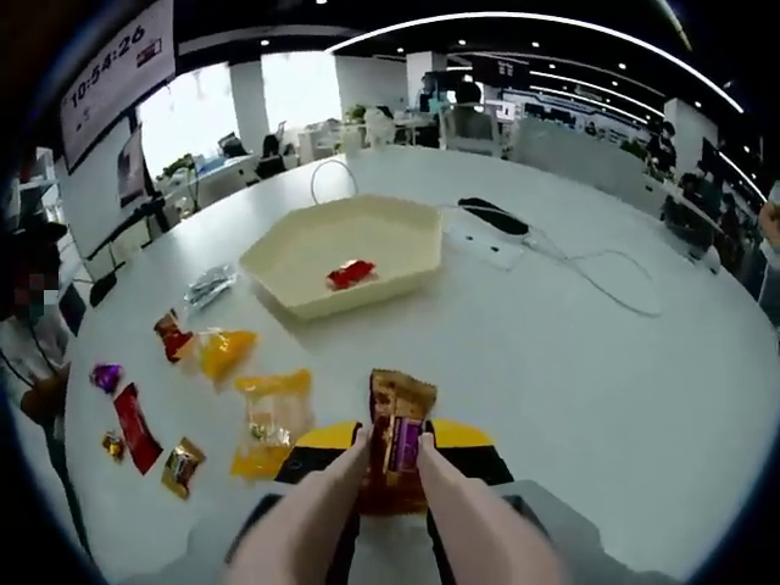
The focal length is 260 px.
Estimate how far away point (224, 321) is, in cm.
20.8
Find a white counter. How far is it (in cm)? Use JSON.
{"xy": [585, 366], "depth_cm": 15.0}
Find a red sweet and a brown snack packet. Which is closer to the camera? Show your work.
Red sweet: pixel (350, 273), depth ≈ 21.7 cm
Brown snack packet: pixel (396, 429), depth ≈ 11.2 cm
Compare the depths: 11.2 < 21.7
Closer: brown snack packet
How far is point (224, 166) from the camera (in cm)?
159.4
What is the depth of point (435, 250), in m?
0.222
